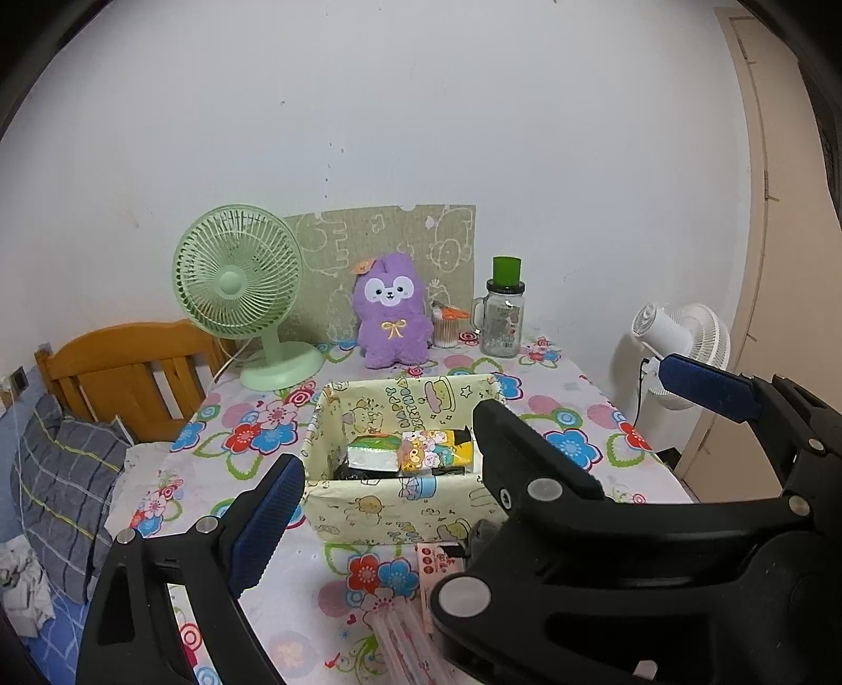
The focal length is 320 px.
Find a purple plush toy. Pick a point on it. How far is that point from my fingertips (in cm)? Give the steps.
Where the fingertips would meet: pixel (423, 452), depth ≈ 13.1 cm
Purple plush toy: pixel (396, 329), depth ≈ 56.5 cm
Ahead = object depth - fingertip depth = 56.5 - 13.1 = 43.4 cm
Right of the fingertips ≈ -5.0 cm
Down from the fingertips ≈ -10.3 cm
Total distance = sqrt(ahead^2 + right^2 + down^2) = sqrt(43.4^2 + (-5.0)^2 + (-10.3)^2) = 44.9 cm
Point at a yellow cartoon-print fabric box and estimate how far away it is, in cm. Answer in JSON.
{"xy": [413, 510], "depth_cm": 24.3}
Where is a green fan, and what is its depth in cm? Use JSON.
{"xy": [238, 260], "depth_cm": 38.1}
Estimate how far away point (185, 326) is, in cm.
58.7
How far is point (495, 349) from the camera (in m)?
0.604
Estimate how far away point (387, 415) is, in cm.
37.2
